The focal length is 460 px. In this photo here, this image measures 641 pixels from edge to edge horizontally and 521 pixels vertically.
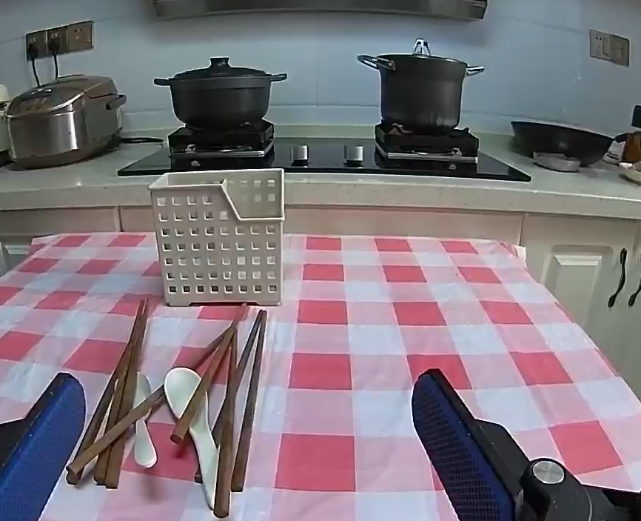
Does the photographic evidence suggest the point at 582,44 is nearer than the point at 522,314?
No

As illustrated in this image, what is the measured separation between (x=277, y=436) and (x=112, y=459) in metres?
0.128

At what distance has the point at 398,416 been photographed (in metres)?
0.362

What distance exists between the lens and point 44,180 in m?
0.808

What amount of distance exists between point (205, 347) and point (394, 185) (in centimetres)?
43.3

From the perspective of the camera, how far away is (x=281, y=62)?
48.10 inches

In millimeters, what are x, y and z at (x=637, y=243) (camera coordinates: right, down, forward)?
(684, -34, 804)

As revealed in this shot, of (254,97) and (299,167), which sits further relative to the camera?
(254,97)

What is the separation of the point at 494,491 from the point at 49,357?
1.512 ft

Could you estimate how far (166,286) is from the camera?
0.517 m

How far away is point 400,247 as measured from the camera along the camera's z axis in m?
0.729

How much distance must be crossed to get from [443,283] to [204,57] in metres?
0.994

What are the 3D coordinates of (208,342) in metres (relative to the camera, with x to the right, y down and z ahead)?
(-0.115, 0.086, 0.458)

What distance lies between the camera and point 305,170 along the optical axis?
808 millimetres

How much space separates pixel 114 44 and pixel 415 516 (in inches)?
55.34

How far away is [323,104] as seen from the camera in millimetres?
1269

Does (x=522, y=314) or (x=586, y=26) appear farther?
(x=586, y=26)

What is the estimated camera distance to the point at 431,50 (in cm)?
121.1

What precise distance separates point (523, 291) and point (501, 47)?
956 millimetres

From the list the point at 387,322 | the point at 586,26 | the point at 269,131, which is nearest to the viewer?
the point at 387,322

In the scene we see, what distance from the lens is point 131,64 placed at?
1.203 m

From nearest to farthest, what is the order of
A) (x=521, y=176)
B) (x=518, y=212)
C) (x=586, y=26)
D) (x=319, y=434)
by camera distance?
(x=319, y=434), (x=518, y=212), (x=521, y=176), (x=586, y=26)

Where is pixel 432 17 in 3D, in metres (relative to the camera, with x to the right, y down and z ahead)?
(0.349, -0.697, 1.171)
